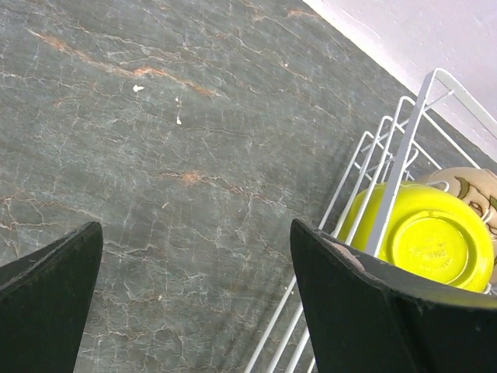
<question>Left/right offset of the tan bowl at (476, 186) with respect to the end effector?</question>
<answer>For the tan bowl at (476, 186): 243 mm right.</answer>
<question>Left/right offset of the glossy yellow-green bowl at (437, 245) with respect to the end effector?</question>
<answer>For the glossy yellow-green bowl at (437, 245): 171 mm right.</answer>
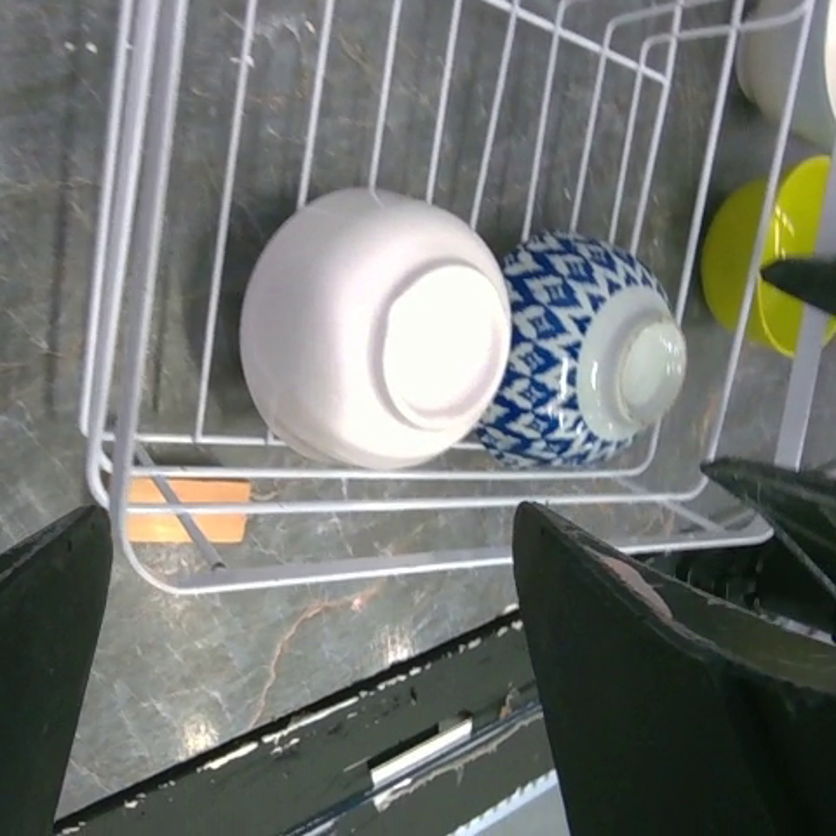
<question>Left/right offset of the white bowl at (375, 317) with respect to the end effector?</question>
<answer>For the white bowl at (375, 317): 21 mm right.</answer>
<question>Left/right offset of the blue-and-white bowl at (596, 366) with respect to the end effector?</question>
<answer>For the blue-and-white bowl at (596, 366): 119 mm right.</answer>
